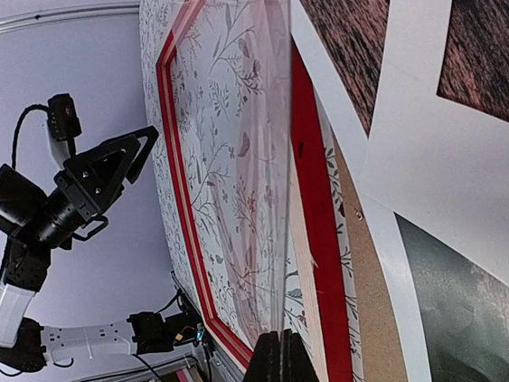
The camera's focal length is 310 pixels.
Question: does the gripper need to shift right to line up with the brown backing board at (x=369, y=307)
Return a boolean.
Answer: true

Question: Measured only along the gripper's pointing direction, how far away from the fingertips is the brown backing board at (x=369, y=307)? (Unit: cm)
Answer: Around 4.5 cm forward.

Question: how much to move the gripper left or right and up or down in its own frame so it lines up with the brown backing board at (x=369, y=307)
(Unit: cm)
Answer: Shift 4.7 cm right and 3.2 cm down.

